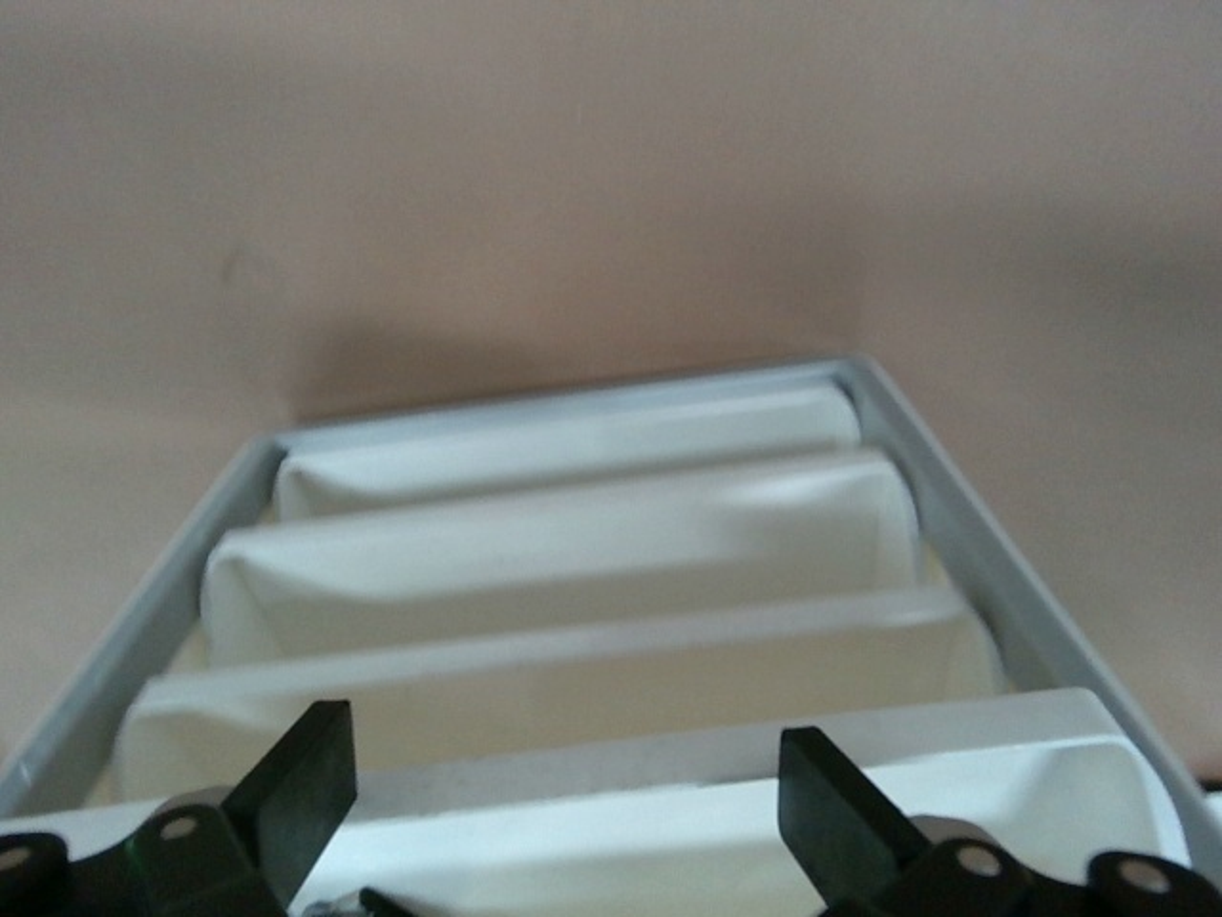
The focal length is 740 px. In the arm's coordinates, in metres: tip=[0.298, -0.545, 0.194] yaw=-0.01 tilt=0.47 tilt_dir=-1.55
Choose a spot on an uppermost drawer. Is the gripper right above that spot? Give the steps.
Uppermost drawer: at (764, 820)
Where the gripper would land: (570, 746)
Gap right in the picture ≈ 0.043 m
Gap up in the picture ≈ -0.018 m
Picture right, in the arm's axes = (cos(yaw), sin(yaw)) = (cos(-0.01), sin(-0.01)) = (1.000, -0.010)
Picture up, in the arm's axes = (-sin(yaw), cos(yaw)) = (0.010, 1.000)
Move = gap right · picture right + gap up · picture up = 0.043 · (1.000, -0.010) + (-0.018) · (0.010, 1.000) = (0.043, -0.018) m
New position = tip + move = (0.298, -0.545) + (0.043, -0.018) = (0.341, -0.563) m
Length of the move = √(0.043² + (-0.018)²) = 0.047 m
Lined up (within 0.02 m)? 0.047 ≥ 0.02, so no
